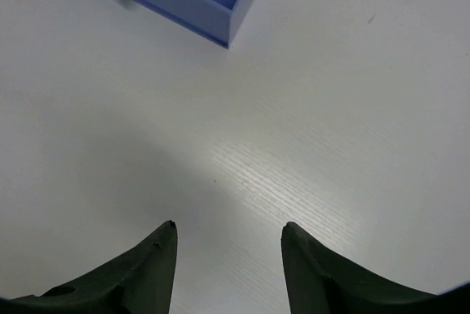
Input: Tell me how far the end effector's fingertips are from the small light-blue drawer near (208, 5). (Unit: inches)
Output: The small light-blue drawer near (208, 5) is located 8.5 inches from the end effector's fingertips.
